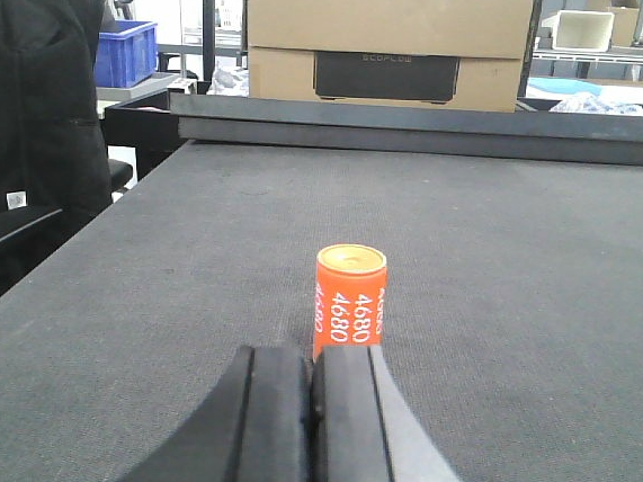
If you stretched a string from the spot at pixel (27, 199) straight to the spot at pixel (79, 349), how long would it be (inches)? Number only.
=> 27.3
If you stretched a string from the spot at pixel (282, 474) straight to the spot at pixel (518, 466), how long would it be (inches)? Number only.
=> 10.9
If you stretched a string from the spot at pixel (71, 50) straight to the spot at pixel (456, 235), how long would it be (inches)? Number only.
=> 29.9
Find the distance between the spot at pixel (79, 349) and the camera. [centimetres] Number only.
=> 38.7
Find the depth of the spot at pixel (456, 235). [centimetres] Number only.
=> 62.3
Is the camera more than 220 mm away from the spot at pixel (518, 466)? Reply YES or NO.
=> YES
